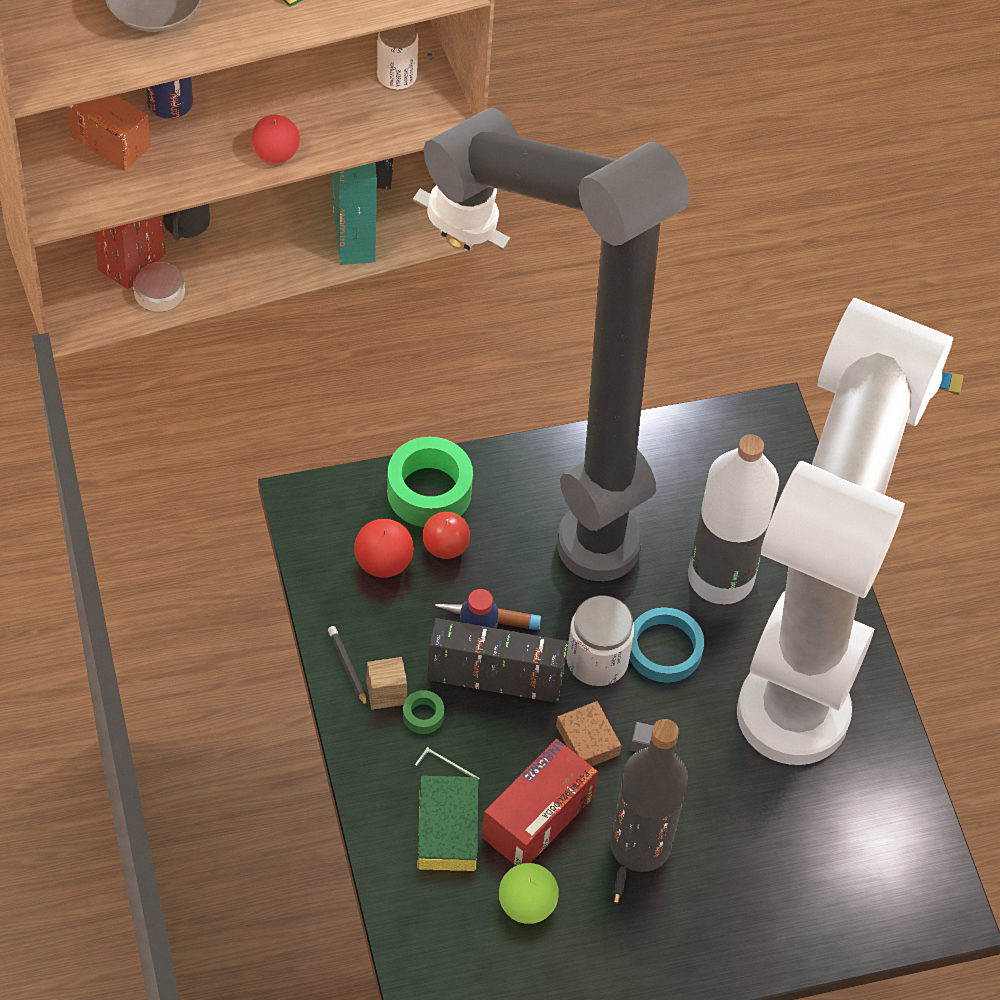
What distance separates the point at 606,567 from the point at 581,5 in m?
1.77

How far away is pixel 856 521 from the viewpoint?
9.235 feet

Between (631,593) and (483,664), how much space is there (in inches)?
10.01

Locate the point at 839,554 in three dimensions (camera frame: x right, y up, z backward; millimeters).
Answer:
(352, -57, -2820)

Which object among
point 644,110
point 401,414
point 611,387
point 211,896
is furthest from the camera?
point 644,110

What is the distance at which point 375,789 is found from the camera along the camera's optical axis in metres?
3.37

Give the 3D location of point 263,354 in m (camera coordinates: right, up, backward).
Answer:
(-0.395, 0.243, -4.534)

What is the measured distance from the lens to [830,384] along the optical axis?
3.04 m

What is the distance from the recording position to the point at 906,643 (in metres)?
4.30

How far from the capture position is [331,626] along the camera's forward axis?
348.4 cm

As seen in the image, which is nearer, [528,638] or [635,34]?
[528,638]

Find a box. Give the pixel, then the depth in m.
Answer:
(496, 660), 3.386 m

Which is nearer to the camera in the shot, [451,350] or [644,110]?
[451,350]

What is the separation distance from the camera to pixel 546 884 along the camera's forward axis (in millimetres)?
3249

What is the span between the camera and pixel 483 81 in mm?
4312

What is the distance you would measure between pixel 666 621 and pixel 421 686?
33.1cm

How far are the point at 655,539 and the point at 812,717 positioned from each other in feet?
1.17

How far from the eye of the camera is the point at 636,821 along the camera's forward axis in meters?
3.22
